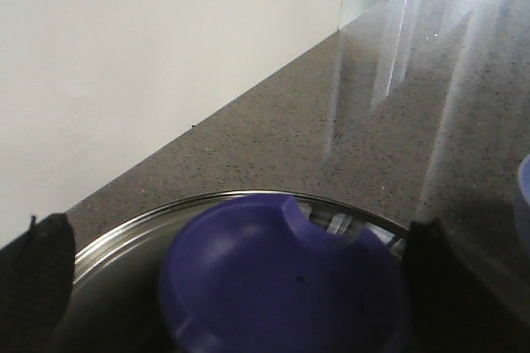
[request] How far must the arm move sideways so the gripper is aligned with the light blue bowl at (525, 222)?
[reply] I'd say 196 mm to the right.
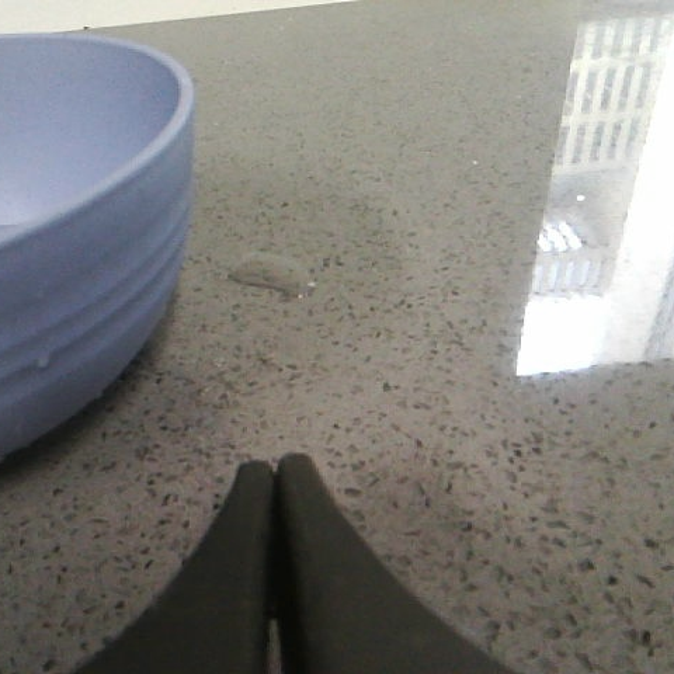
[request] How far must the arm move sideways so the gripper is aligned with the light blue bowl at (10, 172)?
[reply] I'd say 86 mm to the left.
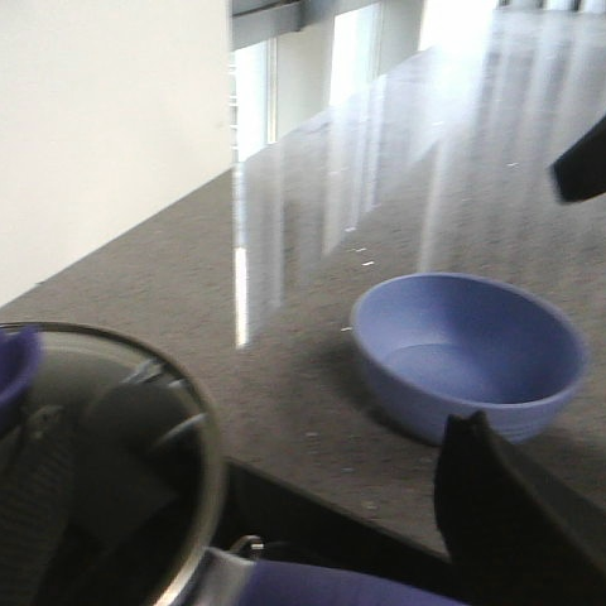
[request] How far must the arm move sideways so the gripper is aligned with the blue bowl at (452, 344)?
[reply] I'd say 149 mm to the right.
